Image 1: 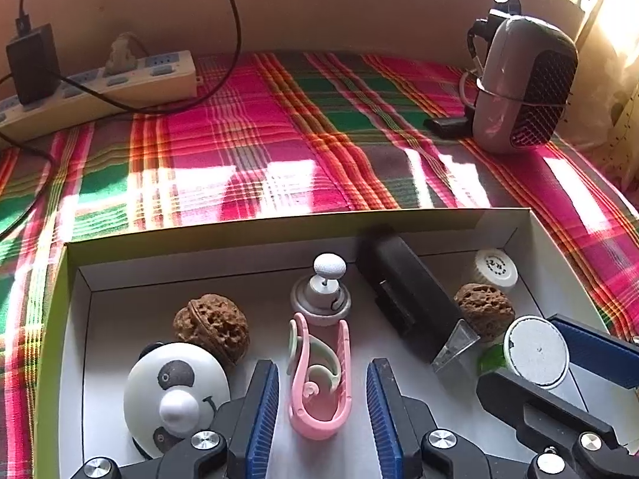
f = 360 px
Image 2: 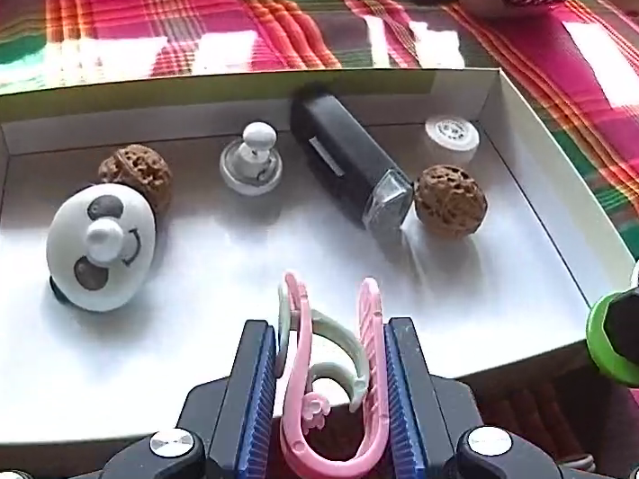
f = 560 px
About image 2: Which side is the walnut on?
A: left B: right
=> B
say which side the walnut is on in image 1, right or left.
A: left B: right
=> A
